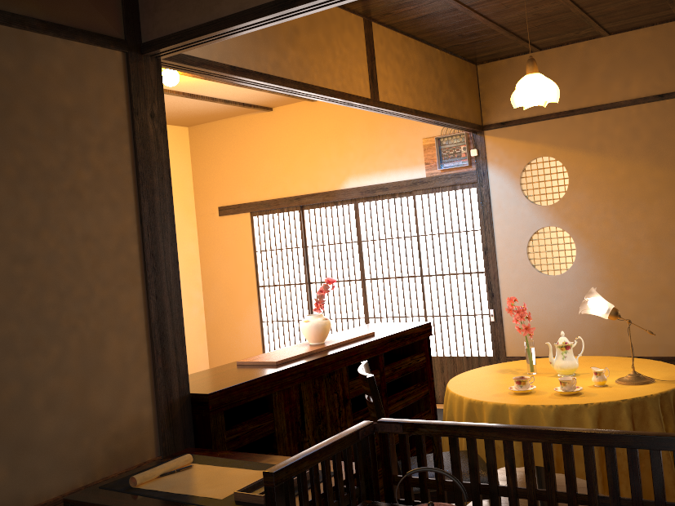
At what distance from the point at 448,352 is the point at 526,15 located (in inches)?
181

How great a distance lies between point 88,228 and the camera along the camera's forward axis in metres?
2.83

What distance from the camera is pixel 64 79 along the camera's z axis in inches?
110

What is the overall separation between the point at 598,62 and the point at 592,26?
457 millimetres

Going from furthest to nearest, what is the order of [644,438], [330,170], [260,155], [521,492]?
[260,155]
[330,170]
[521,492]
[644,438]

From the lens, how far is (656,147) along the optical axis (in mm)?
5566

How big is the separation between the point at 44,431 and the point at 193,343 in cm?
555

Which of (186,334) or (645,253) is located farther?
(186,334)

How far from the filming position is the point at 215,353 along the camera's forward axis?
8250 mm

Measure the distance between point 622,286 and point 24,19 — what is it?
479 cm

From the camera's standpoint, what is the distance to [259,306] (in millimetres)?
7887

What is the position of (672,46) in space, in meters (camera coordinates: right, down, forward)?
(2.59, -1.60, 5.46)

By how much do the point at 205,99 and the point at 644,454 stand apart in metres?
4.93

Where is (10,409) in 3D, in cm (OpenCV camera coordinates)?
(-111, 53, 252)

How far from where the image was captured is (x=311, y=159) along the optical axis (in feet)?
24.2

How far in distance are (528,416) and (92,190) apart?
7.38ft

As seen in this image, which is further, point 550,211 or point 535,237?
point 535,237

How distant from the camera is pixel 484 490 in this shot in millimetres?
2316

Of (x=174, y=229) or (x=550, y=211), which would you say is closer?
(x=174, y=229)

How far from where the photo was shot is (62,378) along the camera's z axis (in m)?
2.70

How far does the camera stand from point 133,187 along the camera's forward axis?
3030 mm

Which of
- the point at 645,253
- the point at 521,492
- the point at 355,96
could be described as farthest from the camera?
the point at 645,253

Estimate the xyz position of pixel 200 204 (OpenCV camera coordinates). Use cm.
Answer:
(-155, -55, 825)
